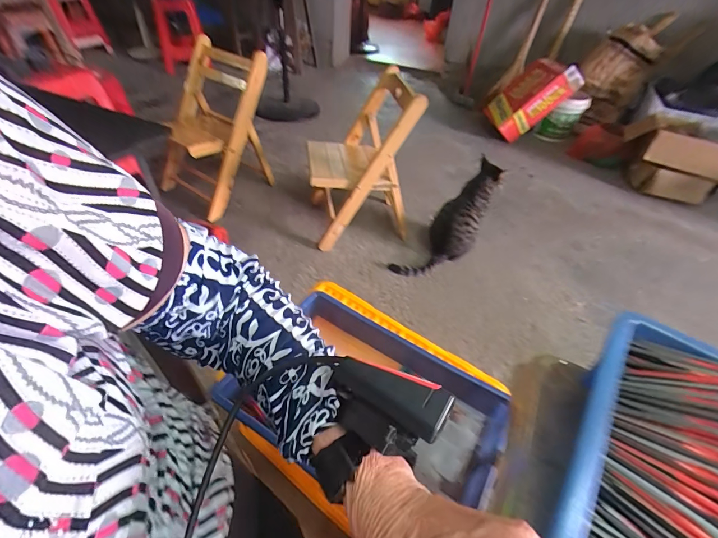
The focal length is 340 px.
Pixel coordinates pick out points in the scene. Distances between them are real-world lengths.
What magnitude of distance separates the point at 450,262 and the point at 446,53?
1.786 metres

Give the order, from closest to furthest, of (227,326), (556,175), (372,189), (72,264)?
(72,264)
(227,326)
(372,189)
(556,175)

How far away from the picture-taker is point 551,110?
1.843m

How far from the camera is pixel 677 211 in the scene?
1562 mm

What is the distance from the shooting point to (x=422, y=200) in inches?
60.42

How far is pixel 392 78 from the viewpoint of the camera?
1.127 meters

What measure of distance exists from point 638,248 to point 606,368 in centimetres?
143.1

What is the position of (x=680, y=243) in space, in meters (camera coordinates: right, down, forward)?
(1.314, -0.104, 1.430)

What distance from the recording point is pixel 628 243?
4.633ft

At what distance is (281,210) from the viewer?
59.60 inches

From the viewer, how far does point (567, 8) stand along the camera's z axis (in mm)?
2027

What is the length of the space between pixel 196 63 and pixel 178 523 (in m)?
1.688

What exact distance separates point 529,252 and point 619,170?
912 mm

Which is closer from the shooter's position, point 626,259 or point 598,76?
point 626,259

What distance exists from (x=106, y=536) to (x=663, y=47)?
8.804 feet

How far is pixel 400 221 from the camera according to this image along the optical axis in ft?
4.683

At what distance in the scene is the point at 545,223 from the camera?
1.466 metres

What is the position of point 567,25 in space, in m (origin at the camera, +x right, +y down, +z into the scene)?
(1.162, -1.360, 1.951)

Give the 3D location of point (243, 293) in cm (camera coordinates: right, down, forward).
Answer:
(-9.2, 1.9, 26.6)

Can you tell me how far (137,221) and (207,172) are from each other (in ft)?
4.763

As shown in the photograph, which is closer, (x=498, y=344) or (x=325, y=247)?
(x=498, y=344)

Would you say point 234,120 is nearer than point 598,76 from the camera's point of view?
Yes

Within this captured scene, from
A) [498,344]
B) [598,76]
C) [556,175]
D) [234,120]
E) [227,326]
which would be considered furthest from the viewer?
[598,76]
